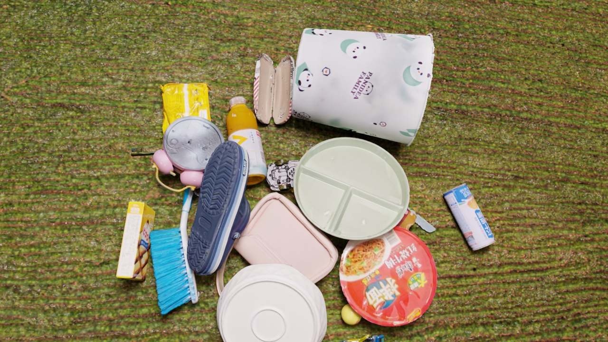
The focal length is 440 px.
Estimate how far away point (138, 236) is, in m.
0.81
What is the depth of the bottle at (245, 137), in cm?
90.7
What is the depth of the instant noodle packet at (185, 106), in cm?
93.4
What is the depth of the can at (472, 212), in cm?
92.0
